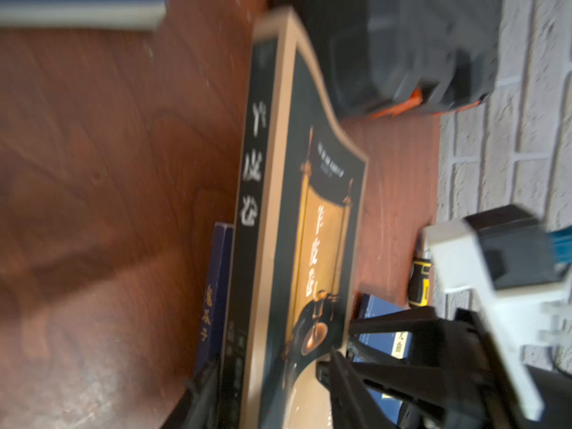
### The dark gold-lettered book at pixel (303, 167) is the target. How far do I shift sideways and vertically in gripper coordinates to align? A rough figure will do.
Right: 1 centimeter, up: 6 centimeters.

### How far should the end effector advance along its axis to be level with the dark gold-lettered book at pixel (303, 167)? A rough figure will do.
3 centimeters.

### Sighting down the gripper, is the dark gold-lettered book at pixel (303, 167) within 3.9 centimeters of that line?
No.

